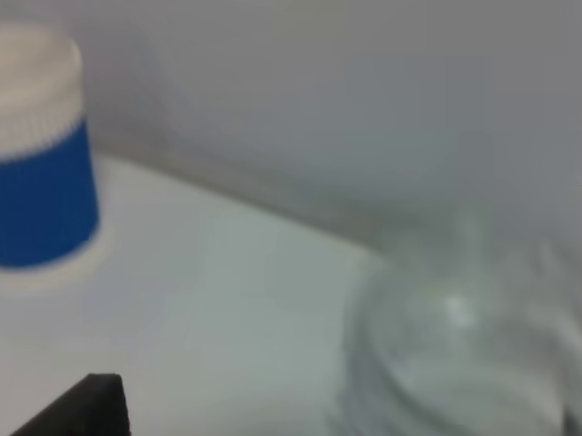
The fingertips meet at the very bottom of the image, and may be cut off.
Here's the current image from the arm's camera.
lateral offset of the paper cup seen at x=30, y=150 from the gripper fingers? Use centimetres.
Left 12.5 centimetres
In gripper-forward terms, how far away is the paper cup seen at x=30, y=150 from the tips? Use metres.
0.184 metres
